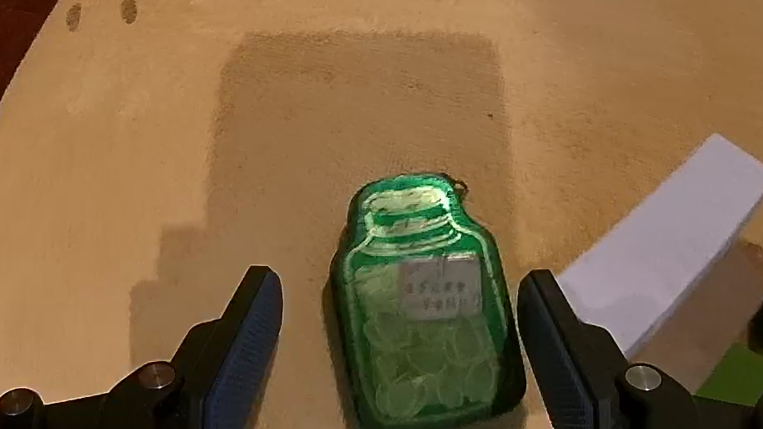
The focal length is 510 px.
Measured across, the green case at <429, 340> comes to 4.2 centimeters.
